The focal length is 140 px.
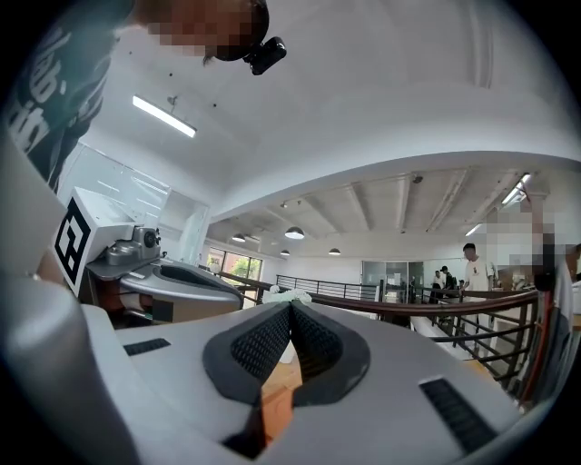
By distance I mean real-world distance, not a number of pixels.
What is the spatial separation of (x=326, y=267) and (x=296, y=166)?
5.530 m

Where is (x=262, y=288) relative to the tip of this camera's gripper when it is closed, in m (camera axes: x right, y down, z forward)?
(-0.308, 0.554, 1.327)

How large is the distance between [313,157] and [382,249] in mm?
5536

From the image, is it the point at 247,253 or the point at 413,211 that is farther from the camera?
the point at 247,253

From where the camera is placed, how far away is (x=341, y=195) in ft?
12.674

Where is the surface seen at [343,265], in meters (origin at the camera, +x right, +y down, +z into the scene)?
(2.377, 1.487, 5.973)

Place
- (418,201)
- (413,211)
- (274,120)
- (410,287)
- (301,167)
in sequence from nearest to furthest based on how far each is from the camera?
1. (301,167)
2. (274,120)
3. (418,201)
4. (413,211)
5. (410,287)

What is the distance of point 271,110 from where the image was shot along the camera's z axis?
1.965 m

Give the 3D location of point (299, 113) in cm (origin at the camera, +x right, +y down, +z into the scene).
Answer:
(13.3, -210.9, 196.2)

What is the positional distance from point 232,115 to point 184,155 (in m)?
1.578

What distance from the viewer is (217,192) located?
308.3cm

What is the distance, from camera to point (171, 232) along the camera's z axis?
2796 millimetres

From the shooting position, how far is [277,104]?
1.867 metres

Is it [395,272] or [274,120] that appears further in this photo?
[395,272]

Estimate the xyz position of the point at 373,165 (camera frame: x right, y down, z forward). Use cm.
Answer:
(74.9, -61.6, 107.6)

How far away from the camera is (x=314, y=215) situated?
5017 millimetres

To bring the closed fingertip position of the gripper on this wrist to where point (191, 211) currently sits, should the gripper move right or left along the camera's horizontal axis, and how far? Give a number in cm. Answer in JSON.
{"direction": "left", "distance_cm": 243.6}

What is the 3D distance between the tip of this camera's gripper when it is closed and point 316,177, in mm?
1491

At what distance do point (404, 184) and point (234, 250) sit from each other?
6653 mm

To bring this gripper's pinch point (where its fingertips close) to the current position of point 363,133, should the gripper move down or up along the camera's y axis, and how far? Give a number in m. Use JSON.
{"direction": "up", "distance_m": 1.153}

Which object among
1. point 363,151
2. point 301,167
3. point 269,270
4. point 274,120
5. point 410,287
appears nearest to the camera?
point 363,151

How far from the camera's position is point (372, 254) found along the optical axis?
5486 millimetres

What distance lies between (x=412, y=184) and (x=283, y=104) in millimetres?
3413

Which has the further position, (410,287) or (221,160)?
(410,287)

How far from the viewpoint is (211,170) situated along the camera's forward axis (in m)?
3.024

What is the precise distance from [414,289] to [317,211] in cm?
540.3

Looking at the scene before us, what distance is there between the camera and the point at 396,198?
341.4 cm
